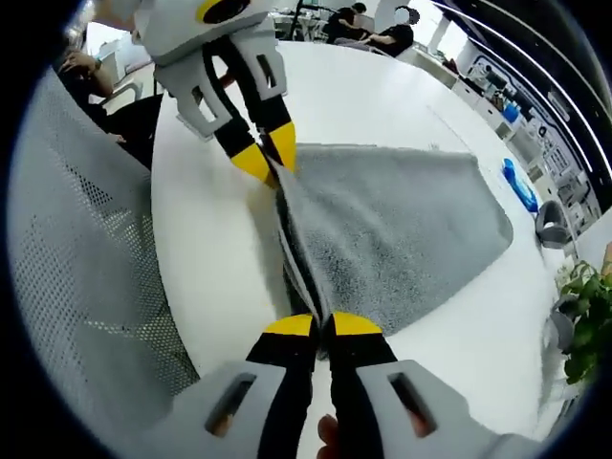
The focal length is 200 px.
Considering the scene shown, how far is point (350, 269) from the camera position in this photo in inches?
5.87

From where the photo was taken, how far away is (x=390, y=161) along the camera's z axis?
219mm

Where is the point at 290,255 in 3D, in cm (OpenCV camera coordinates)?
(-1.7, 2.1, 13.4)

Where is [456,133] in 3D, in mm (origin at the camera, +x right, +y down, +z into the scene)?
(336, -217, 364)

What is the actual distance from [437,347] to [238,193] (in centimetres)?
22.6

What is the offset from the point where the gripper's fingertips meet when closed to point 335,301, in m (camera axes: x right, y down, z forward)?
(0.002, -0.001, 0.007)

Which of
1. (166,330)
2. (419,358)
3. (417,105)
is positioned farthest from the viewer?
(417,105)

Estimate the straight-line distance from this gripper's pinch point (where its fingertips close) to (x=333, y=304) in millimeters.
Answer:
6

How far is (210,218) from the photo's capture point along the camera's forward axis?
0.490 feet

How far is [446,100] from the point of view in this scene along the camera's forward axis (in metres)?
0.51

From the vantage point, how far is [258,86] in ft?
0.37

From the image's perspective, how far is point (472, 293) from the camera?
0.17 metres

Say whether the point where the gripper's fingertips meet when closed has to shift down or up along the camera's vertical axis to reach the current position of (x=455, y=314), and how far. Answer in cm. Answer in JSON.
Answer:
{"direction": "down", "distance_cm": 3.4}

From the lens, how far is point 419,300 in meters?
0.15

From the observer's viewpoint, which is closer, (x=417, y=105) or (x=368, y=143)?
(x=368, y=143)

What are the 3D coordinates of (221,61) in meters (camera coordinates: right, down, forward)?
(-0.215, -0.369, 0.309)

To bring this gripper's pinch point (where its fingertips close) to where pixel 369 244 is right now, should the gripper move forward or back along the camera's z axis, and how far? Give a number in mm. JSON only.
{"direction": "forward", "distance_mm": 35}

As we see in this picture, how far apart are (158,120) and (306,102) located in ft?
0.72

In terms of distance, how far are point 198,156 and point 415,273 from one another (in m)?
0.24

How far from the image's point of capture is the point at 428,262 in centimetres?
16.8

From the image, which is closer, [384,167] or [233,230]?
[233,230]

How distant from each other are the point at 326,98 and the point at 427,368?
1.210ft

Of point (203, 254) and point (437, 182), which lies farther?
point (437, 182)

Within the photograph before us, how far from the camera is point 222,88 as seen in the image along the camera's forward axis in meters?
0.10

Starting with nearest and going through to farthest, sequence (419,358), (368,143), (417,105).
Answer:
(419,358) → (368,143) → (417,105)

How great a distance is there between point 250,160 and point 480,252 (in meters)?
0.27

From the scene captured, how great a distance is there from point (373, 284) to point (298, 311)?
0.199 ft
